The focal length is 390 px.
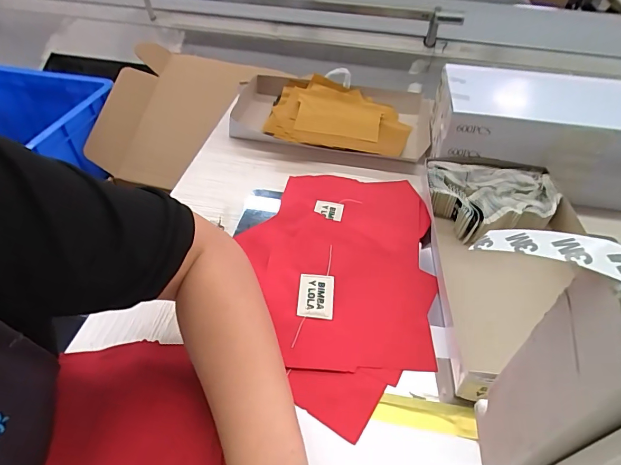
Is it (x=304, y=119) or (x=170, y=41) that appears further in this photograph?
(x=170, y=41)

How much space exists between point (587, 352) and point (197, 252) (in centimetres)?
23.9

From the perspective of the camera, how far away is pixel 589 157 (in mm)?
505

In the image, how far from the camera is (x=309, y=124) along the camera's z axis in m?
0.653

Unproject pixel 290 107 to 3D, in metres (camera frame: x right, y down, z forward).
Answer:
(-0.036, -0.225, 0.704)

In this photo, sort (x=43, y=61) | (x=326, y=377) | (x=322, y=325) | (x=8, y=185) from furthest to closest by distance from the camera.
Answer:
1. (x=43, y=61)
2. (x=322, y=325)
3. (x=326, y=377)
4. (x=8, y=185)

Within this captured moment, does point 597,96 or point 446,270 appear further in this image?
point 597,96

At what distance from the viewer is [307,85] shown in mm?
724

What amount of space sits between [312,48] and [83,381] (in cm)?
100.2

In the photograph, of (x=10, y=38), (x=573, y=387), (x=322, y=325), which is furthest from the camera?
(x=10, y=38)

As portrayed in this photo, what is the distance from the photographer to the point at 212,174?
57.9 cm

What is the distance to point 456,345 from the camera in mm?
372

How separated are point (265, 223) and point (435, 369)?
9.80 inches

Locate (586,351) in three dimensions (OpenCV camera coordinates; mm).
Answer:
(88, 38, 125)

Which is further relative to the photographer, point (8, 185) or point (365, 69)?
point (365, 69)

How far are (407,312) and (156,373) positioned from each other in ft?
0.787

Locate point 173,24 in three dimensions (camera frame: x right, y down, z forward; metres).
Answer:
(-0.370, -0.563, 1.060)

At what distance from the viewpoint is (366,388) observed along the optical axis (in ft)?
1.120

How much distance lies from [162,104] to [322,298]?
730 mm

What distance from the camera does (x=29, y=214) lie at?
0.662 feet

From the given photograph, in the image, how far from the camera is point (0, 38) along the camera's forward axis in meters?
1.166

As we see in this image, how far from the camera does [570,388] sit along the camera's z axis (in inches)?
5.14

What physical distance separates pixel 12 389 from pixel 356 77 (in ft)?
3.352
